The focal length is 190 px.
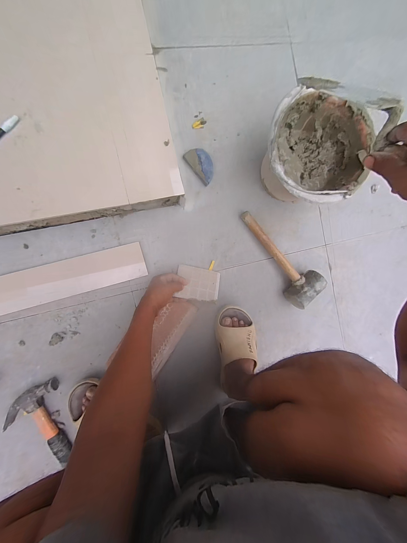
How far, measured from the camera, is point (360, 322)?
63.7cm

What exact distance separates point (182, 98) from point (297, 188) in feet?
1.273

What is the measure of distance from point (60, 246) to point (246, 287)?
0.501 meters

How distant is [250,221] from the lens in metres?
0.537

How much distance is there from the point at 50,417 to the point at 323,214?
926 millimetres

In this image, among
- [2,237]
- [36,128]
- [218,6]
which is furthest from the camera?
[218,6]

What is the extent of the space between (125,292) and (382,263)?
795 millimetres

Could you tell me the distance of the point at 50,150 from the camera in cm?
38.8

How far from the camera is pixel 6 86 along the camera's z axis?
0.363 metres

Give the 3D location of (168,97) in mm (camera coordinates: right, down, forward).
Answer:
(-91, -450, 499)

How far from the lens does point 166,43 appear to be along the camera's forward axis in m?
0.498

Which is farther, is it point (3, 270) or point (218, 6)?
point (218, 6)

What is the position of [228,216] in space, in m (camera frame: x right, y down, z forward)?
(0.071, -0.157, 0.552)

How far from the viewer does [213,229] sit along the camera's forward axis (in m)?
0.548

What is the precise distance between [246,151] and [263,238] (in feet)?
0.822

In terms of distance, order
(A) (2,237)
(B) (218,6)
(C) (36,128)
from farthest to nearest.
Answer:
(B) (218,6), (A) (2,237), (C) (36,128)

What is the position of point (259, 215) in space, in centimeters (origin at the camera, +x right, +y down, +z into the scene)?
(16.3, -16.3, 56.4)

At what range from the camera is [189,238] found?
21.12 inches

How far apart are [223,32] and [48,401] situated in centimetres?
106.1

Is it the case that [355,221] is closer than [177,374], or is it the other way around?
[177,374]

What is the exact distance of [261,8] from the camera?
0.528 metres

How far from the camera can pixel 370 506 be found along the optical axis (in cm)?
14.2

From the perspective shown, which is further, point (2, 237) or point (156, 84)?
point (2, 237)
